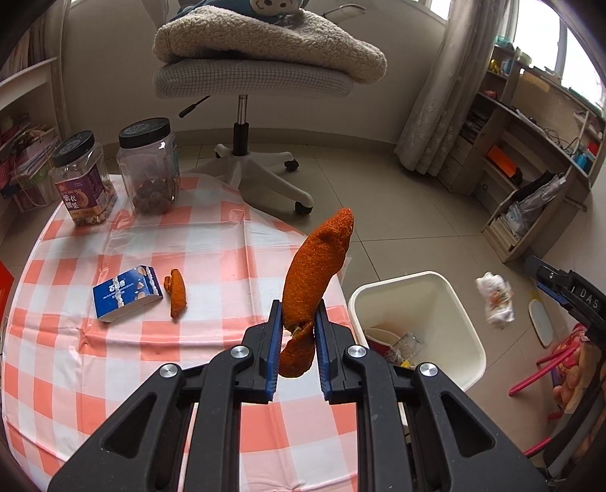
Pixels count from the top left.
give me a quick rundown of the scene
A black gripper is holding a rough orange-brown piece over a table with a red and white checked cover. Two jars with black lids, a small blue box and a smaller orange-brown piece sit on the table, and an open white bin stands to the right. Behind are a swivel chair with a fluffy cushion, a curtain and cluttered shelves.

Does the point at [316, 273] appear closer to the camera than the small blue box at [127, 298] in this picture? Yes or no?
Yes.

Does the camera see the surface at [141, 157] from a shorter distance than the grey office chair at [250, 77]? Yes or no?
Yes.

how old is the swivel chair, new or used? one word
Unknown

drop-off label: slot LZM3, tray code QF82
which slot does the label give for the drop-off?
Slot LZM3

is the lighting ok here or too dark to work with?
Fine, daylight from the windows

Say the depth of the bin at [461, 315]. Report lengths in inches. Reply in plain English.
About 13.2 inches.

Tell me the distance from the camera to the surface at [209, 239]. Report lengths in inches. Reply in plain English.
The camera is 13.8 inches from the surface at [209, 239].

